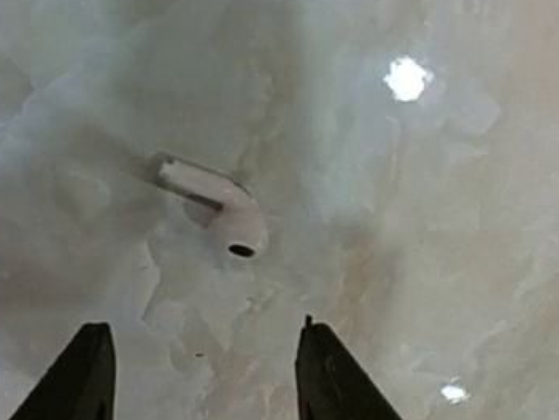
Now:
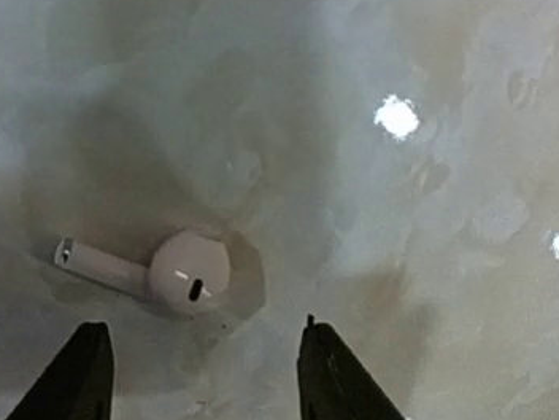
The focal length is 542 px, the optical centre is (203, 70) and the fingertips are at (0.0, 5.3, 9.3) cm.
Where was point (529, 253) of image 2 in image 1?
[508, 142]
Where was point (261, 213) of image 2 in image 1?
[277, 121]
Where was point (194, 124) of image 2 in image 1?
[217, 57]
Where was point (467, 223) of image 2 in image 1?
[447, 120]
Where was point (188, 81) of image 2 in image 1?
[209, 24]
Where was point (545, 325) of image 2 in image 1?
[536, 210]
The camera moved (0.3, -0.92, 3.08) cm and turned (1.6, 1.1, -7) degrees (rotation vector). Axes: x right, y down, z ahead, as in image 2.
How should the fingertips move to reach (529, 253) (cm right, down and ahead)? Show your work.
In image 1: (508, 142)
Lens distortion: too large to triangulate
Depth: about 11.4 cm
Right of the camera: about 8.2 cm
Down from the camera: about 4.6 cm
Offset = (right, down, depth) - fingertips = (8.2, 4.6, 11.4) - (0.0, 5.3, 9.3) = (8.2, -0.7, 2.1) cm
If I closed now, would that point be between the fingertips? no
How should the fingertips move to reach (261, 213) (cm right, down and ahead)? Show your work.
In image 1: (277, 121)
Lens distortion: small
With the camera's turn undone = (277, 121) rotated by (-1.6, -1.1, 7) degrees = (259, 144)
Parallax in y = 144 - 213 = -69 px
Pixels from centre = 144 - 70 = 74 px
Depth = (focal length * move down - pixels from centre * move ahead) / parallax = (542 * (-0.92) - 74 * 3.08) / (-69) = (-498.64 - 227.92) / (-69) = -726.56 / (-69) = 10.5 cm
Right of the camera = (x - centre x) * depth / focal length = (261 - 203) * 10.5 / 542 = 1.1 cm
Down from the camera = (y - centre y) * depth / focal length = (213 - 70) * 10.5 / 542 = 2.8 cm
Offset = (right, down, depth) - fingertips = (1.1, 2.8, 10.5) - (0.0, 5.3, 9.3) = (1.1, -2.5, 1.2) cm
If I closed now, would that point be between the fingertips? no
